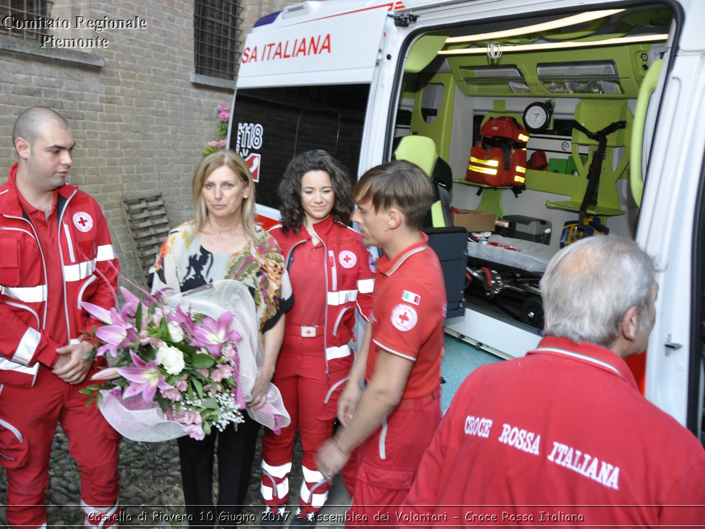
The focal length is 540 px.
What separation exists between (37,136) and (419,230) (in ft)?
5.32

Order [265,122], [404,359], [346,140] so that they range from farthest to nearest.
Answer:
[265,122], [346,140], [404,359]

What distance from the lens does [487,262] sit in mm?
5004

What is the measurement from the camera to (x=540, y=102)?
247 inches

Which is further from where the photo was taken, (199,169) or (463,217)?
(463,217)

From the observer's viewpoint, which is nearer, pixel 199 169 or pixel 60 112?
pixel 199 169

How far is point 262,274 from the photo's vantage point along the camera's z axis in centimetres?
228

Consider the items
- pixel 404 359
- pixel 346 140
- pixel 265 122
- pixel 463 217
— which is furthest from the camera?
pixel 463 217

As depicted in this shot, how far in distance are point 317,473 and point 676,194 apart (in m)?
2.00

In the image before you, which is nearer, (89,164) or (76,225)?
(76,225)

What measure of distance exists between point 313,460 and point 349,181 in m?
1.40

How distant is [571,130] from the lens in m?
6.12

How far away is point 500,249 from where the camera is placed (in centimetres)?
491

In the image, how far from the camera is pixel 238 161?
235 cm

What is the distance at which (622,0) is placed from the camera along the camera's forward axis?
2320mm

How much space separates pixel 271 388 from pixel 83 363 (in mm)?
817

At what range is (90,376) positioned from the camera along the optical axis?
243 cm

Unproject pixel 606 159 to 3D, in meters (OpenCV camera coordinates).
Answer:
(2.66, -1.09, 5.79)

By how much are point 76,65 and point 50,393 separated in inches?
190

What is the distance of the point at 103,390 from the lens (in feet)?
6.31

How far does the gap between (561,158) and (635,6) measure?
4.06m

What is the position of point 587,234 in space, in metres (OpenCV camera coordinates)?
(2.32, -0.29, 5.45)

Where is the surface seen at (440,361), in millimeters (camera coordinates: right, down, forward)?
(317, 350, 1974)
